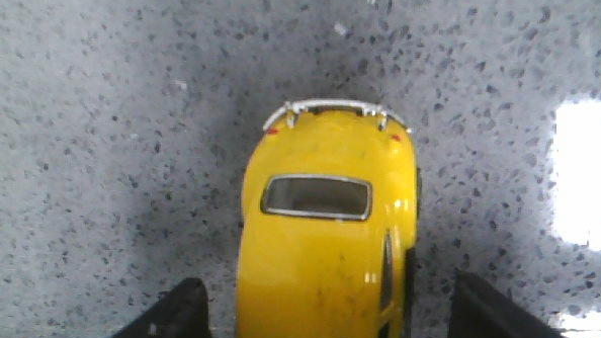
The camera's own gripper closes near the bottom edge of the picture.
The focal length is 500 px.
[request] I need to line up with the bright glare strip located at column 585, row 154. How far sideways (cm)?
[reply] 6 cm to the right
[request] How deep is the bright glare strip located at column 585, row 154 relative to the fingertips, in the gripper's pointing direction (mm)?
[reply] 21 mm
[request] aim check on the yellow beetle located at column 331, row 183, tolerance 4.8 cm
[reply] yes
